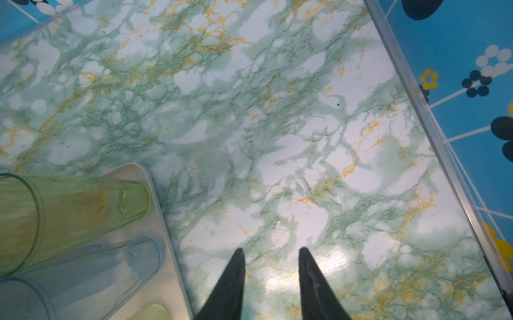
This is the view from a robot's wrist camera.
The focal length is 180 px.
**Check whether the tall green tumbler lies right of the TCP.**
No

**How much reach is still needed along the approach axis to get level with the tall green tumbler in centimeters?**
6.1 cm

